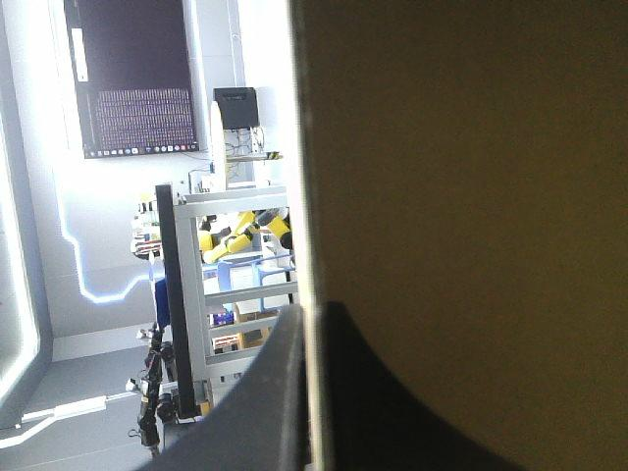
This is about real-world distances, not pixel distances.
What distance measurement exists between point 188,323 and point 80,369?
3.474 meters

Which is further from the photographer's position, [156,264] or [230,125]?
[230,125]

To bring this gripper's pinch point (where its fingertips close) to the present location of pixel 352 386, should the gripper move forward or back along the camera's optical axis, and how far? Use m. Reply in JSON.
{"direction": "back", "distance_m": 0.040}

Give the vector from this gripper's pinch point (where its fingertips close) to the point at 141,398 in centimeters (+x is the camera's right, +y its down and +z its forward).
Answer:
(-71.0, 75.9, 194.0)

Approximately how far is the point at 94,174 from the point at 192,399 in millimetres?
3408

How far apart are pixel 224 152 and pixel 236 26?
6.801ft

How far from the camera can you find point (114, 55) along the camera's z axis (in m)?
4.516

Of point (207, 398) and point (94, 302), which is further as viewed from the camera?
point (94, 302)

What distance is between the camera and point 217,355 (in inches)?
77.81

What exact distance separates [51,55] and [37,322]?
8.025 feet

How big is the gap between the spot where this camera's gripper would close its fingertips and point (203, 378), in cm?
188.8

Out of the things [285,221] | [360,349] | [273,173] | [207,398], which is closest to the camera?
[360,349]

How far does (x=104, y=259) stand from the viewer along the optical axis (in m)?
4.820

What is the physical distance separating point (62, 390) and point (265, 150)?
9.296 feet

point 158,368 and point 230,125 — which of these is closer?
point 158,368

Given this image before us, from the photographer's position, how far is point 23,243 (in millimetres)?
4370

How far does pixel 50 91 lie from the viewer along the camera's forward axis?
4.452m

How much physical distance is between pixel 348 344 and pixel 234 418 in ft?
0.097

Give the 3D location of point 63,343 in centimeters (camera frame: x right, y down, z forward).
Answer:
(-241.9, 130.2, 480.8)

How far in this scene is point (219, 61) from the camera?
15.503 feet

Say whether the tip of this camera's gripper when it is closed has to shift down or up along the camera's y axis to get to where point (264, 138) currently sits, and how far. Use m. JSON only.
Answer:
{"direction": "up", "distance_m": 0.745}

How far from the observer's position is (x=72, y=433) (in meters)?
3.648

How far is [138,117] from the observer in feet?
15.286

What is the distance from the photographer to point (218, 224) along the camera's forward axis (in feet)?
11.691

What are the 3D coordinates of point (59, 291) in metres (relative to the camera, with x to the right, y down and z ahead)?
(-2.448, 0.788, 4.785)

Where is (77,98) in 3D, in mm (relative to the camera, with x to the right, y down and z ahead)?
(-2144, -1040, 4507)

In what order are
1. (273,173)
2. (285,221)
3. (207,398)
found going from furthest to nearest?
(273,173) → (285,221) → (207,398)
